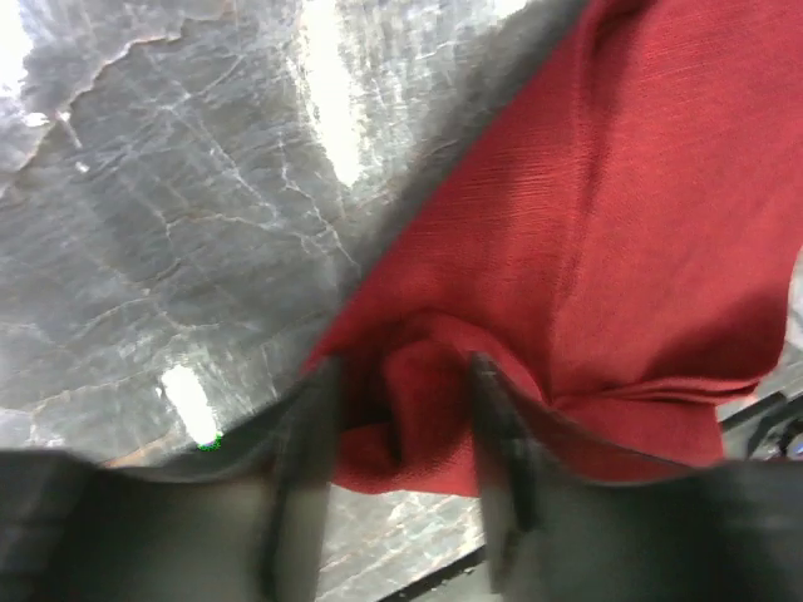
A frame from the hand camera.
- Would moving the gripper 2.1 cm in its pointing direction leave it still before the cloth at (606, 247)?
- yep
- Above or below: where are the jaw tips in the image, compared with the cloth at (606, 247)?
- below
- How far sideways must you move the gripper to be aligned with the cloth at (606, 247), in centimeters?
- right: 7.0 cm
